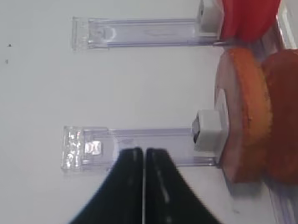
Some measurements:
<question>Determine whether the spot at pixel 122,56 is located at a distance greater than 90 cm from the camera. (Y/N)</question>
<answer>N</answer>
<question>How far apart are the spot at pixel 122,56 and the spot at pixel 76,149 in real space, point to point, in cm?</question>
<answer>roughly 10.5 cm</answer>
<question>From the camera's point of view, how much farther is the spot at pixel 50,49 than the spot at pixel 108,158, in cm?</question>
<answer>roughly 5.6 cm</answer>
<question>distance from camera to the spot at pixel 76,149, in cm?</question>
<answer>roughly 34.6 cm</answer>
<question>What's the camera depth reading for the spot at pixel 168,56, in cm?</question>
<answer>roughly 39.8 cm</answer>
<question>Please tell me whether the spot at pixel 276,10 or the spot at pixel 172,14 is farther from the camera.</question>
<answer>the spot at pixel 172,14</answer>
<question>Find the real distance, not the image one, between the spot at pixel 108,158 and the spot at pixel 168,56. Answer in cm.</question>
<answer>roughly 12.0 cm</answer>
